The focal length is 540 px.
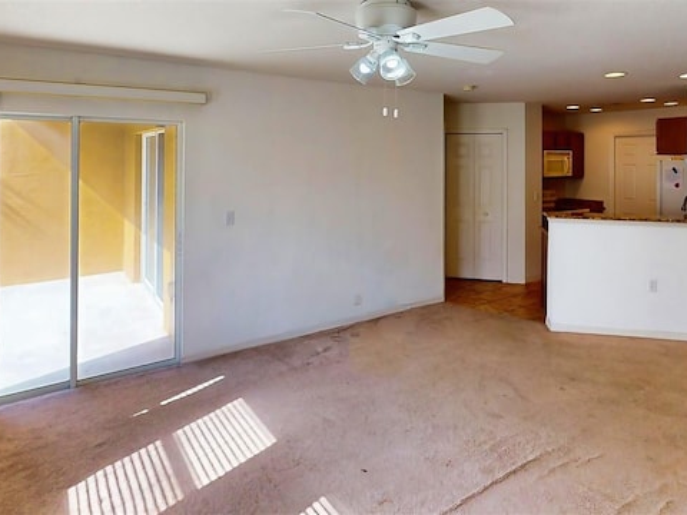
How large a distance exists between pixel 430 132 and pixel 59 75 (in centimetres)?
359

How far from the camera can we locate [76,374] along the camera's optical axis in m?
3.83

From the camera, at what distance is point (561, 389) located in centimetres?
358

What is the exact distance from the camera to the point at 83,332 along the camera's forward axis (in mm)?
3938

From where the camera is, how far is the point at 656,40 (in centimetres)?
347

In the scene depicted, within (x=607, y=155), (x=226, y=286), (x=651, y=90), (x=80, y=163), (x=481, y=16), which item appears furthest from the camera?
(x=607, y=155)

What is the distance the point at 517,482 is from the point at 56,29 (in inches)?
136

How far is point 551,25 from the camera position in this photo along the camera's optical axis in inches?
122

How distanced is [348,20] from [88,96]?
187 cm

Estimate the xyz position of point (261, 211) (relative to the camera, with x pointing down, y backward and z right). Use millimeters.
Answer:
(-396, -4613, -699)

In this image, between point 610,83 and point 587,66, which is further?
point 610,83

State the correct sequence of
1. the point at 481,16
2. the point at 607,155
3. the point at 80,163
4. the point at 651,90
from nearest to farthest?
the point at 481,16 < the point at 80,163 < the point at 651,90 < the point at 607,155

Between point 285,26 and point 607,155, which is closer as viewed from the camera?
point 285,26

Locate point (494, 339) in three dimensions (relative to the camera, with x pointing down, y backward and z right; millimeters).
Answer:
(722, -4736, 1325)

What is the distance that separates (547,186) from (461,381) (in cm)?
556

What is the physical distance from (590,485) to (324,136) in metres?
3.56

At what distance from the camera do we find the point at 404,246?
5700 millimetres

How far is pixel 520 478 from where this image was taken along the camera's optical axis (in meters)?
2.52

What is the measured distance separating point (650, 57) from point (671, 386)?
237 centimetres

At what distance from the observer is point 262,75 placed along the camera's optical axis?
449 cm

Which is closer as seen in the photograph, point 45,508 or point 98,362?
point 45,508

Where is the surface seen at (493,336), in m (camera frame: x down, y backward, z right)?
(0.71, -4.82, 1.34)

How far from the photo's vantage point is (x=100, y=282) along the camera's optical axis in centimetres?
395
